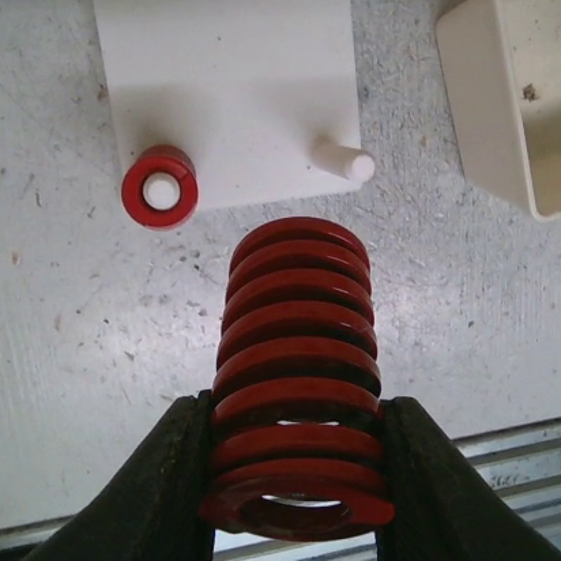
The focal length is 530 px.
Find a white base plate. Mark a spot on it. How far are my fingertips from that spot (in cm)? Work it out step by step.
Where the fingertips would meet: pixel (302, 427), depth: about 9.5 cm
White base plate: pixel (222, 6), depth: about 24.7 cm
Ahead = object depth - fingertip depth = 24.7 - 9.5 = 15.2 cm
Right of the fingertips: about -3.6 cm
Down from the fingertips: about -14.3 cm
Total distance = sqrt(ahead^2 + right^2 + down^2) = sqrt(15.2^2 + (-3.6)^2 + (-14.3)^2) = 21.2 cm
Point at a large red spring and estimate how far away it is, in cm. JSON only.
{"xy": [297, 458], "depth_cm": 7.9}
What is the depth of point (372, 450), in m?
0.083
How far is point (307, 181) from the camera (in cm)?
27.2
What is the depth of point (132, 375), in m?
0.290
